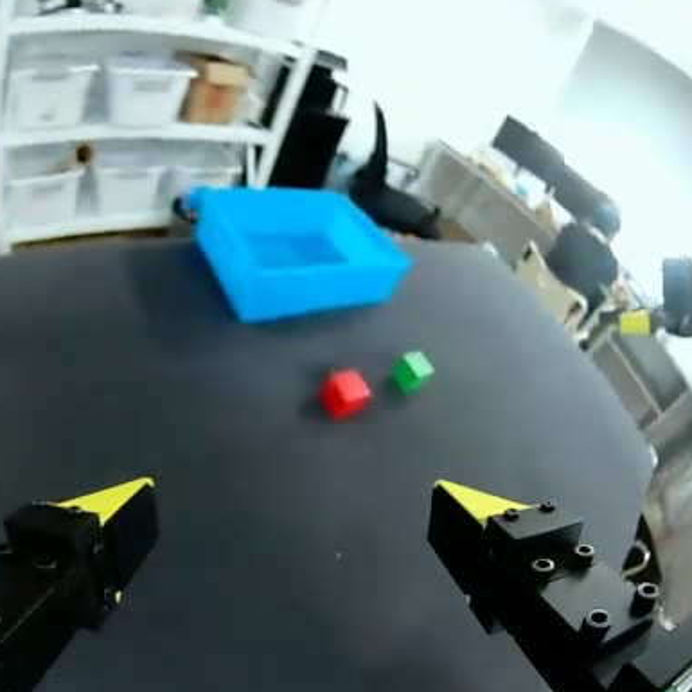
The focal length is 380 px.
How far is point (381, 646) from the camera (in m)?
0.21
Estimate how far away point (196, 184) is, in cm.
144.3
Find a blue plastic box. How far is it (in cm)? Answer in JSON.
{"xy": [290, 252], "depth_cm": 50.8}
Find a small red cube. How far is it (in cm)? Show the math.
Location: (346, 392)
Edge pixels: (324, 406), (363, 380)
Span in pixels = √((363 - 324)² + (406 - 380)²) = 47 px
Real span ≈ 4.3 cm
Distance = focal length × real span / span in pixels = 380 × 4.3 / 47 = 34.8 cm
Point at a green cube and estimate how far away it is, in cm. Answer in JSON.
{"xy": [414, 369], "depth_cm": 39.0}
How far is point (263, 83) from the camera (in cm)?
157.2
